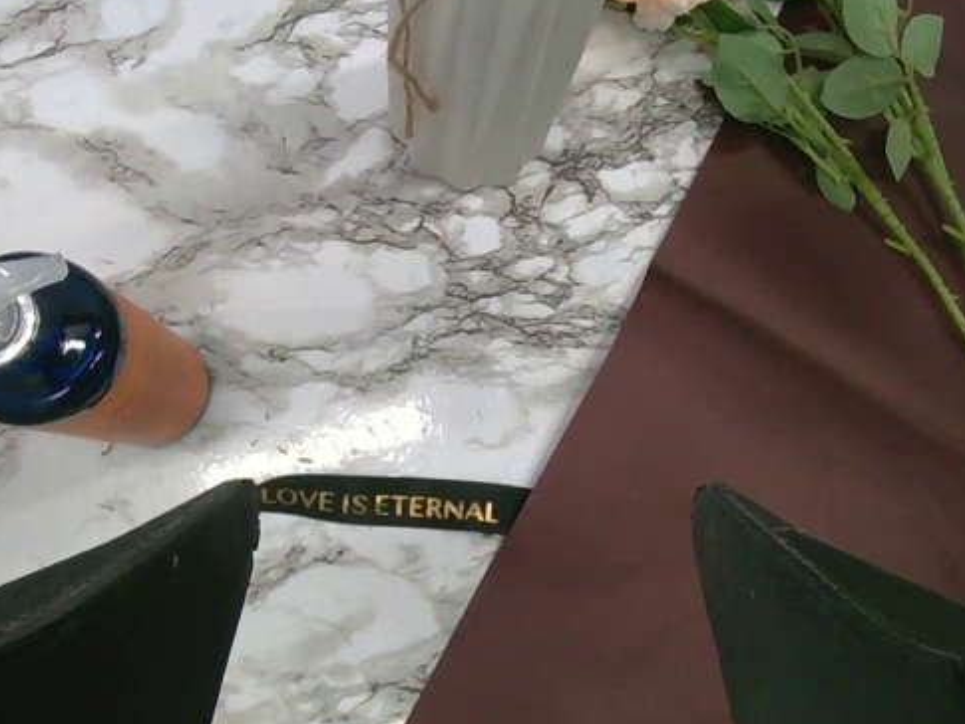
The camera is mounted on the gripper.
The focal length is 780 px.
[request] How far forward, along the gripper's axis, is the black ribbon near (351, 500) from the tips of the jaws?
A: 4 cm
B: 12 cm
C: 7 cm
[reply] B
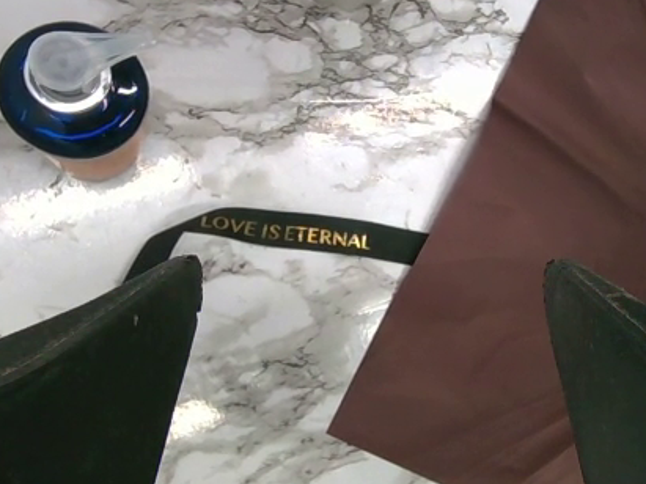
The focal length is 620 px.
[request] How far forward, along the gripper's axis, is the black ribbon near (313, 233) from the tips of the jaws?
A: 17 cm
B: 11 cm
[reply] A
